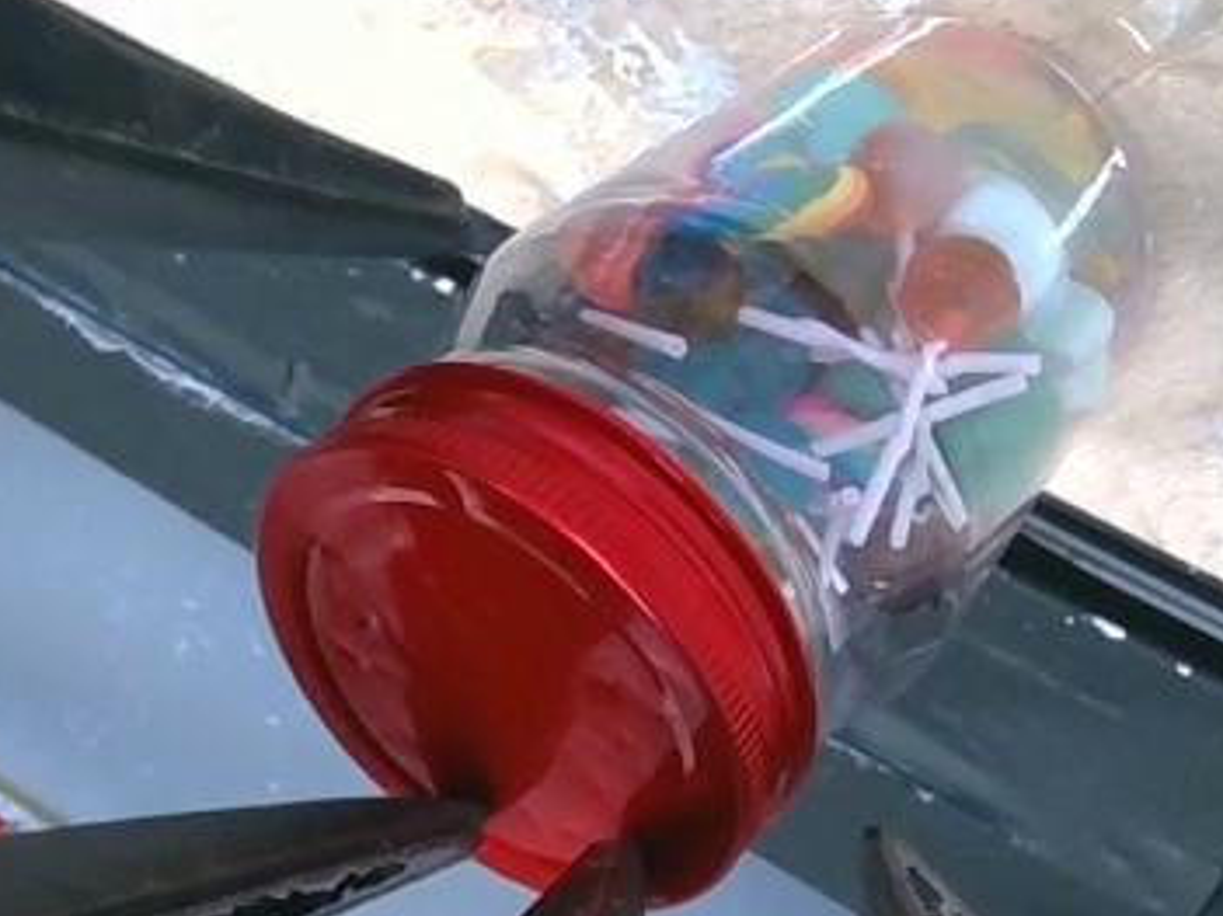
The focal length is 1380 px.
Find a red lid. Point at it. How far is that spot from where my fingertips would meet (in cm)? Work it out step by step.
Where the fingertips would meet: pixel (752, 831), depth: about 14.9 cm
Red lid: pixel (524, 618), depth: about 13.4 cm
Forward = object depth - fingertip depth = 13.4 - 14.9 = -1.5 cm
Right of the fingertips: about -2.2 cm
Down from the fingertips: about -2.3 cm
Distance = sqrt(forward^2 + right^2 + down^2) = sqrt((-1.5)^2 + (-2.2)^2 + (-2.3)^2) = 3.5 cm
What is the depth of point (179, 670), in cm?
43.3
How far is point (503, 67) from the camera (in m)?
0.257
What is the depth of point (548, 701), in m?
0.140
